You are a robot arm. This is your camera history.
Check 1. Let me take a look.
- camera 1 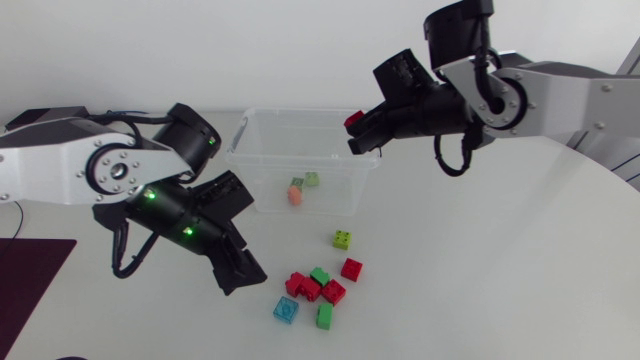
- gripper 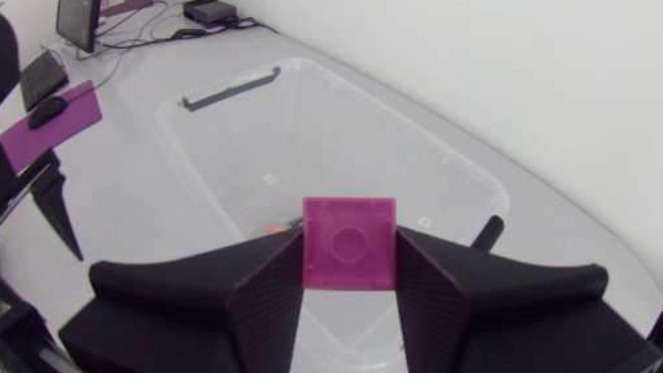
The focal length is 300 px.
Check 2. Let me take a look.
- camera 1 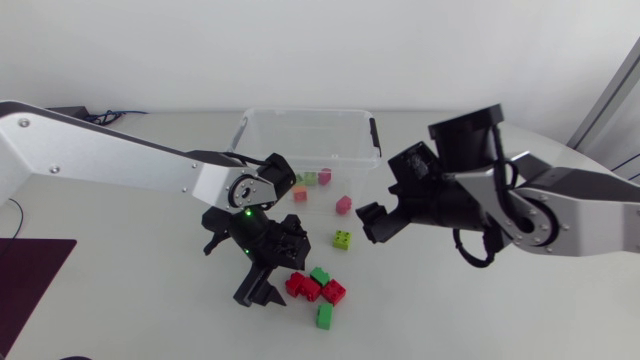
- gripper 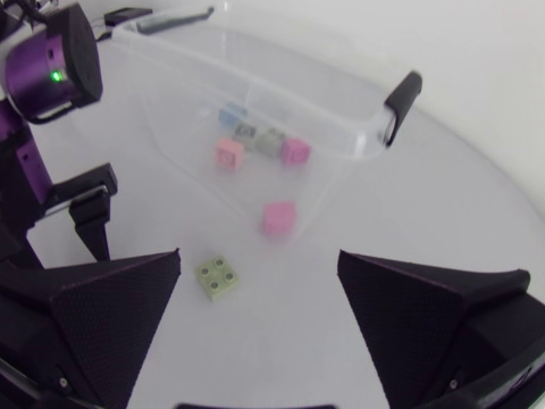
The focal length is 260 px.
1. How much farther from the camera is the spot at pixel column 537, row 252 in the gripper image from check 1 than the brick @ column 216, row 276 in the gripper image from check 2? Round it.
16 cm
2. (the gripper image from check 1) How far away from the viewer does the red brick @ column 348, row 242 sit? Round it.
10 cm
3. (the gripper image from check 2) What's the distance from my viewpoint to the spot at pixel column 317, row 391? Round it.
19 cm
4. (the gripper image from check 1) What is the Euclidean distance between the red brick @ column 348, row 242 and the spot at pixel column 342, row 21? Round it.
69 cm
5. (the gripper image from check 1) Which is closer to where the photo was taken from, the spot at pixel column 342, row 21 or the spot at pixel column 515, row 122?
The spot at pixel column 515, row 122
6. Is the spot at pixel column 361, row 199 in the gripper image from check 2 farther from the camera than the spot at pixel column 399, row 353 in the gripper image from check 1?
Yes
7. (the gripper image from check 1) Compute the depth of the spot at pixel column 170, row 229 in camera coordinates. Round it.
36 cm
